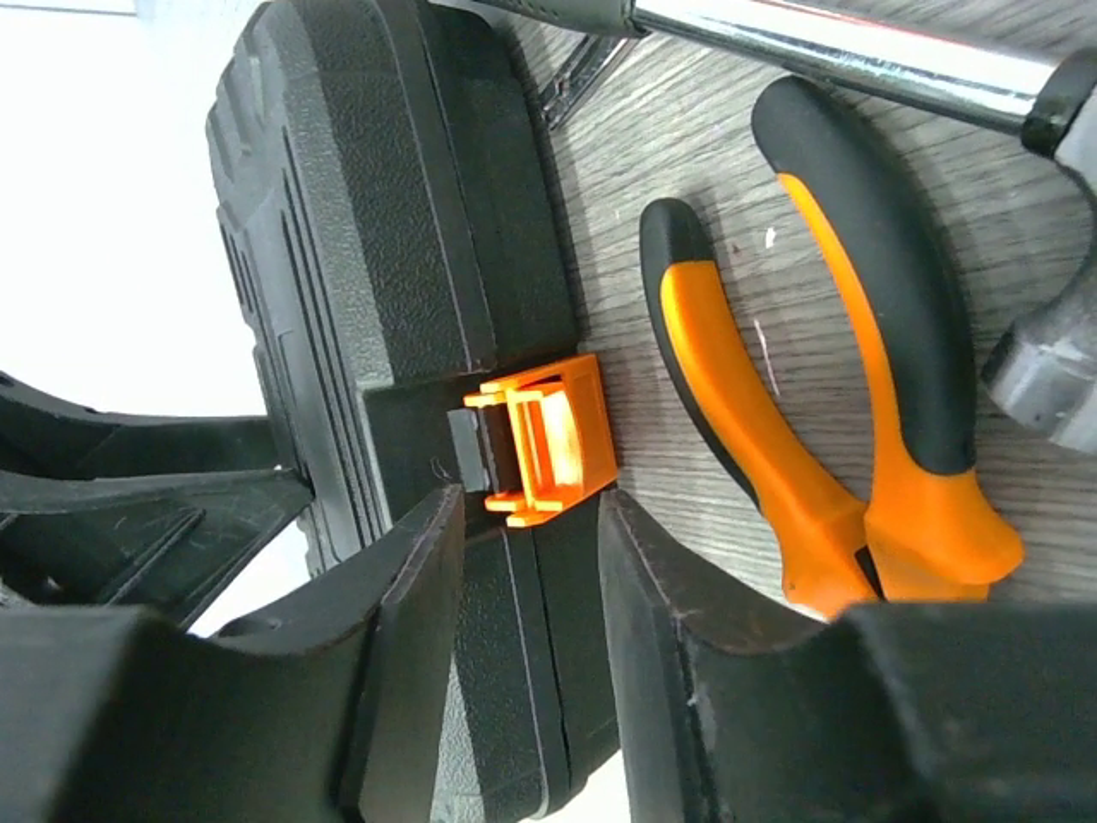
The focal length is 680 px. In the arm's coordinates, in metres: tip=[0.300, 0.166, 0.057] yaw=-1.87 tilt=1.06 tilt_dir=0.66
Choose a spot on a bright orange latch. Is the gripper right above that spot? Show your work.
Bright orange latch: at (554, 402)
Spot straight below the gripper: (679, 453)
Error right in the picture ≈ -0.014 m
Error up in the picture ≈ 0.016 m
Picture right, in the arm's axes = (cos(yaw), sin(yaw)) = (cos(-1.87), sin(-1.87)) = (-0.295, -0.956)
Picture up, in the arm's axes = (-sin(yaw), cos(yaw)) = (0.956, -0.295)
Move = error right × picture right + error up × picture up = -0.014 × (-0.295, -0.956) + 0.016 × (0.956, -0.295) = (0.019, 0.009) m
Target = tip + move = (0.300, 0.166) + (0.019, 0.009) = (0.319, 0.175) m
Distance to move = √(0.019² + 0.009²) = 0.021 m
Lined up (within 0.02 m)? 0.021 ≥ 0.02, so no
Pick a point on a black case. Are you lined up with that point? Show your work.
Black case: at (386, 215)
Spot straight below the gripper: (679, 453)
Error right in the picture ≈ -0.040 m
Error up in the picture ≈ 0.060 m
Picture right, in the arm's axes = (cos(yaw), sin(yaw)) = (cos(-1.87), sin(-1.87)) = (-0.295, -0.956)
Picture up, in the arm's axes = (-sin(yaw), cos(yaw)) = (0.956, -0.295)
Move = error right × picture right + error up × picture up = -0.040 × (-0.295, -0.956) + 0.060 × (0.956, -0.295) = (0.069, 0.021) m
Target = tip + move = (0.300, 0.166) + (0.069, 0.021) = (0.369, 0.187) m
Distance to move = √(0.069² + 0.021²) = 0.072 m
Lined up (within 0.02 m)? 0.072 ≥ 0.02, so no
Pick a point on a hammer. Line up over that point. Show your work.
Hammer: at (1037, 98)
Spot straight below the gripper: (679, 453)
Error right in the picture ≈ 0.071 m
Error up in the picture ≈ 0.077 m
Picture right, in the arm's axes = (cos(yaw), sin(yaw)) = (cos(-1.87), sin(-1.87)) = (-0.295, -0.956)
Picture up, in the arm's axes = (-sin(yaw), cos(yaw)) = (0.956, -0.295)
Move = error right × picture right + error up × picture up = 0.071 × (-0.295, -0.956) + 0.077 × (0.956, -0.295) = (0.053, -0.091) m
Target = tip + move = (0.300, 0.166) + (0.053, -0.091) = (0.353, 0.075) m
Distance to move = √(0.053² + (-0.091)²) = 0.105 m
Lined up to begin with (within 0.02 m)? 0.105 ≥ 0.02, so no
